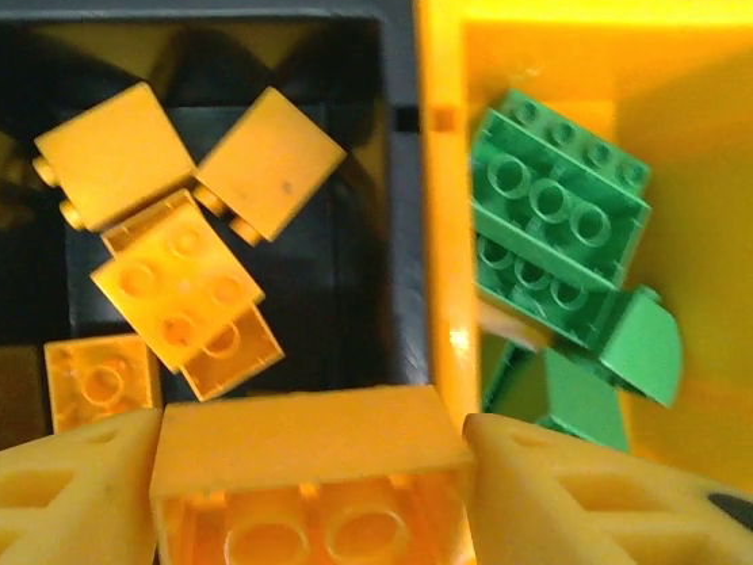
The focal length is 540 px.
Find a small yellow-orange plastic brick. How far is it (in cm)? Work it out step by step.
Location: (275, 157)
Edge pixels: (231, 209), (308, 120)
Span in pixels = √((308 - 231)² + (209 - 120)²) = 118 px
Real span ≈ 3.8 cm
Distance from the camera = focal length · real span / span in pixels = 540 · 3.8 / 118 = 17.4 cm
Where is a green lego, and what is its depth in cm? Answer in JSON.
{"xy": [555, 193], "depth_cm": 17.2}
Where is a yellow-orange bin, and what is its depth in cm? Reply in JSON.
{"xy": [649, 69], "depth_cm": 17.4}
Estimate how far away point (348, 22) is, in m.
0.131
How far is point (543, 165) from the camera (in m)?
0.179
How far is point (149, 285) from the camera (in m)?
0.135
